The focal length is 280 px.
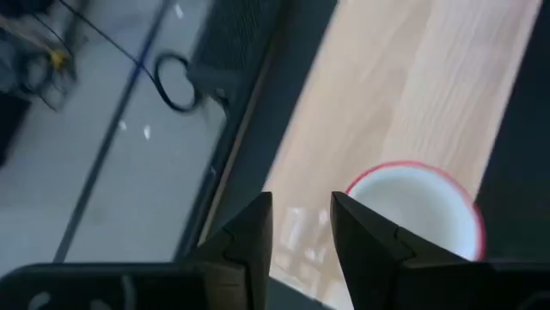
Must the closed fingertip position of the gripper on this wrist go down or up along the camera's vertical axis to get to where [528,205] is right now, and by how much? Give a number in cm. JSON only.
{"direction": "down", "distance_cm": 2.7}

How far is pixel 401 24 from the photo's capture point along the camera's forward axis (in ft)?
0.988

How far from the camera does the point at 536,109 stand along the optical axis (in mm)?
279

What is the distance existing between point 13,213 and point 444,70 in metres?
2.123

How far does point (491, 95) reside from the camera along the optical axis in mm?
259

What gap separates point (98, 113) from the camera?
5.001ft

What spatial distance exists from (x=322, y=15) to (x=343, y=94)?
0.143 meters

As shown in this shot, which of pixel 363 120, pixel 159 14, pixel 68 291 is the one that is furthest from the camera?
pixel 159 14

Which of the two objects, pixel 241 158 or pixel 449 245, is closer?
pixel 449 245

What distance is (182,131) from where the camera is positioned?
4.433 feet

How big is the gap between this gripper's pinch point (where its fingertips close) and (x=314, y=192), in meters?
0.173

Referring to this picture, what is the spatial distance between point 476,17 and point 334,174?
0.216 meters

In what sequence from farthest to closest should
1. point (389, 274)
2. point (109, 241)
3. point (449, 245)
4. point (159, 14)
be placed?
point (159, 14)
point (109, 241)
point (449, 245)
point (389, 274)

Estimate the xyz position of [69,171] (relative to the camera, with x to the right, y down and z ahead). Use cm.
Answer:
(-113.3, 7.5, 150.1)

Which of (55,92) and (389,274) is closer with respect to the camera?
(389,274)

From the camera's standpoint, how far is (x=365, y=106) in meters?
0.290

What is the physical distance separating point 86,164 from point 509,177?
5.695 feet

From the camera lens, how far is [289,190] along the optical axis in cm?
28.7

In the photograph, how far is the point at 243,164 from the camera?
35.3cm

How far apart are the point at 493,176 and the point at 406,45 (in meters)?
0.162

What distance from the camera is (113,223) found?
1.363 metres

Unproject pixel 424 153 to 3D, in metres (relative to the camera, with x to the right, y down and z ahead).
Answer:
(0.140, -0.004, 0.262)

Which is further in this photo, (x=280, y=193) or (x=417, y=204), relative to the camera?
(x=280, y=193)

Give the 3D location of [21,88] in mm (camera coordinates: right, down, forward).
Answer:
(-1573, -429, 1698)

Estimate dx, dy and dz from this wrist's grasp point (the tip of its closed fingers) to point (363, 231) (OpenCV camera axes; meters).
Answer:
(0.013, 0.001, -0.035)

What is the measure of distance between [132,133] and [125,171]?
0.198 m

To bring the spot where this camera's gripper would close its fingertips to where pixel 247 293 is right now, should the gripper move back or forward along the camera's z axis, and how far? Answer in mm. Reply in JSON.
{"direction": "back", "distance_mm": 50}
